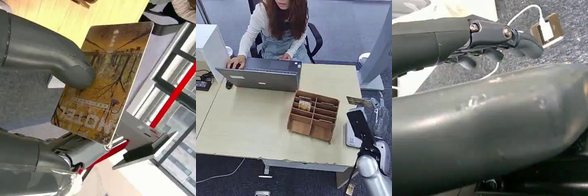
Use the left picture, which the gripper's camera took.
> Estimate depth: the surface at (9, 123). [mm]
1547
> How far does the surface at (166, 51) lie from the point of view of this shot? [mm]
3192
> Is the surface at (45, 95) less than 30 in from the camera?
no
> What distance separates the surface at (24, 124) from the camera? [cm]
170.2
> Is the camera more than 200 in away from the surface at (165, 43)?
no
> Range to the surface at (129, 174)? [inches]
111.7
